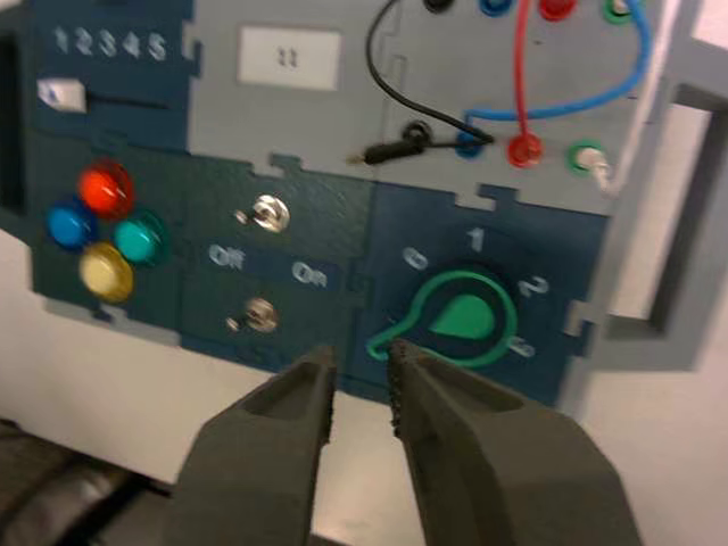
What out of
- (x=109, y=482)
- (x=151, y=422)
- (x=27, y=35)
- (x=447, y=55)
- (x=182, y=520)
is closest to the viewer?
(x=182, y=520)

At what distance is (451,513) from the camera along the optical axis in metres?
0.102

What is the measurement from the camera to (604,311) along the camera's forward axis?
0.216 meters

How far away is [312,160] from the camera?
233 millimetres

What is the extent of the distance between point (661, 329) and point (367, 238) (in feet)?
0.439

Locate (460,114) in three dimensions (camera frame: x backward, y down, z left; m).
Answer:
(-0.213, -0.069, -0.041)

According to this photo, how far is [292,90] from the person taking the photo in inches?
9.00

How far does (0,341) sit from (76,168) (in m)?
0.270

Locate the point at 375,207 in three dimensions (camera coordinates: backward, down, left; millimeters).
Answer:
(-231, -31, -5)

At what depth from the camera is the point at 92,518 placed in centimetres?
56.2

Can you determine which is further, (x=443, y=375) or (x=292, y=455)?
(x=443, y=375)

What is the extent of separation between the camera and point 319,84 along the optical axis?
0.225 m

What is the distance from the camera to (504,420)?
8.8 centimetres

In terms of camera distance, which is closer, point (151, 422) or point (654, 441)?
point (654, 441)

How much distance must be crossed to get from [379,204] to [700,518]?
0.285 meters

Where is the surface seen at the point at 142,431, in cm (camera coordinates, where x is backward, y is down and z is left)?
(-40.4, 13.6, 19.0)

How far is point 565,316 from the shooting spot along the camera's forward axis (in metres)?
0.221

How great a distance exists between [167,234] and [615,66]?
226 millimetres

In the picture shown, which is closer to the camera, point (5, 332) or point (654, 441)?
point (654, 441)

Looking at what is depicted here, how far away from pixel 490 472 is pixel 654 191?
263 mm

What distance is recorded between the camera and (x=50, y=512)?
532mm

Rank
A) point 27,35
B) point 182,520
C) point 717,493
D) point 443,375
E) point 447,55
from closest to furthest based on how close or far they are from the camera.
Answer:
point 182,520 < point 443,375 < point 447,55 < point 27,35 < point 717,493

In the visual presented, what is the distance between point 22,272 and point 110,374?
122 millimetres
